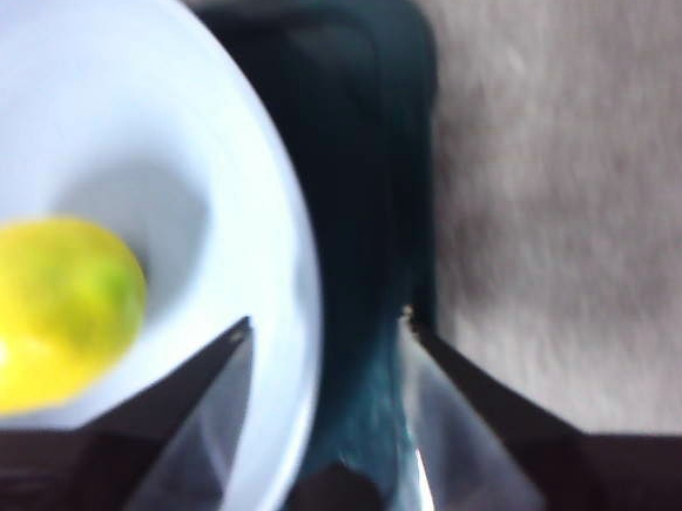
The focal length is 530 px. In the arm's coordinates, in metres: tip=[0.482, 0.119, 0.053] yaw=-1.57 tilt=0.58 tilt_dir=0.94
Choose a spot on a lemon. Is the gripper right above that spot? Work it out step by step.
Lemon: pixel (38, 313)
Spot straight below the gripper: (376, 330)
Error right in the picture ≈ -0.067 m
Error up in the picture ≈ 0.008 m
Picture right, in the arm's axes = (cos(yaw), sin(yaw)) = (cos(-1.57), sin(-1.57)) = (0.001, -1.000)
Picture up, in the arm's axes = (-sin(yaw), cos(yaw)) = (1.000, 0.001)
Move = error right × picture right + error up × picture up = -0.067 × (0.001, -1.000) + 0.008 × (1.000, 0.001) = (0.008, 0.067) m
Goal = tip + move = (0.482, 0.119) + (0.008, 0.067) = (0.490, 0.186) m
Length of the move = √(0.008² + 0.067²) = 0.067 m
Lined up (within 0.02 m)? 0.067 ≥ 0.02, so no
